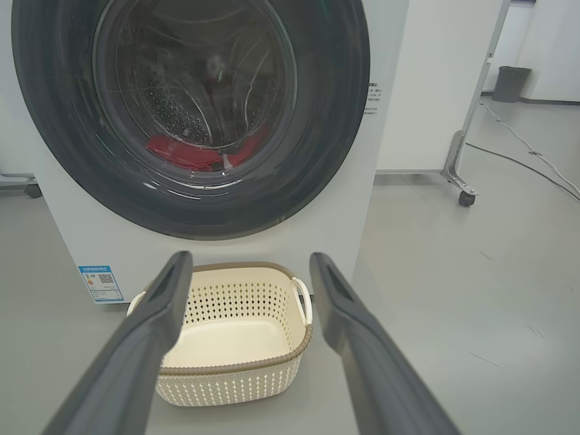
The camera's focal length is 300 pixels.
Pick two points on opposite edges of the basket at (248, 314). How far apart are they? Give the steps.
Physical size ≈ 25.9 cm
Endpoints: (217, 405), (266, 262)
Size in the image = sqrt((266 - 217)^2 + (405 - 262)^2) = 151 px
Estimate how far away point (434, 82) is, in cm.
96.4
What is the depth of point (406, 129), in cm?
106.0
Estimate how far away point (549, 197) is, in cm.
112.0
